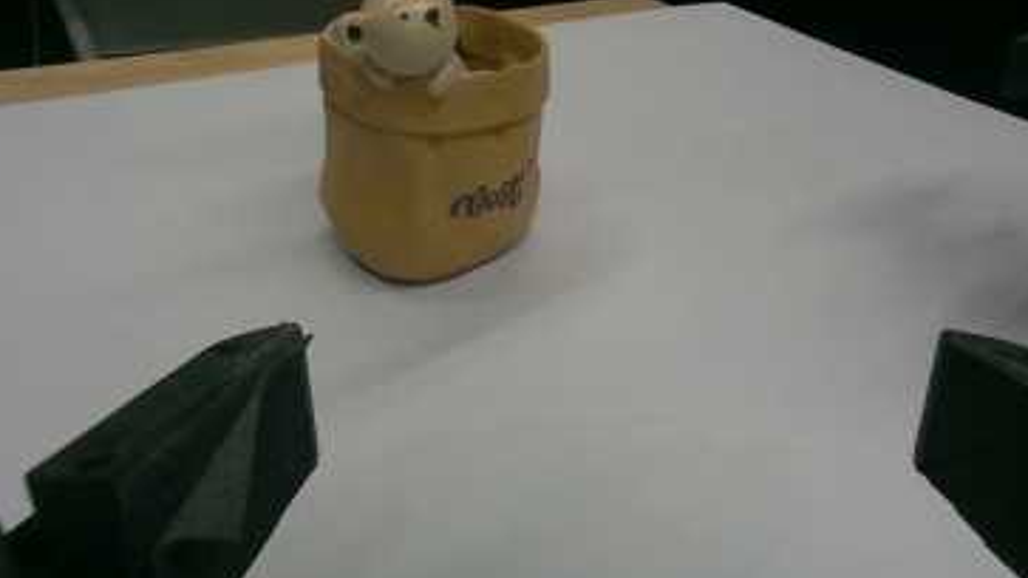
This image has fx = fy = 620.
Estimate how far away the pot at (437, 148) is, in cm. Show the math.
Actual size ≈ 7.3 cm
Opposite edges: (327, 130), (539, 130)
Size in the image = 539 - 327 = 212 px
Depth = focal length · actual size / size in the image = 620 · 7.3 / 212 = 21.3 cm
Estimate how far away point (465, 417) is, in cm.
18.8
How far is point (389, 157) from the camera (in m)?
0.197
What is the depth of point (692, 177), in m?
0.322
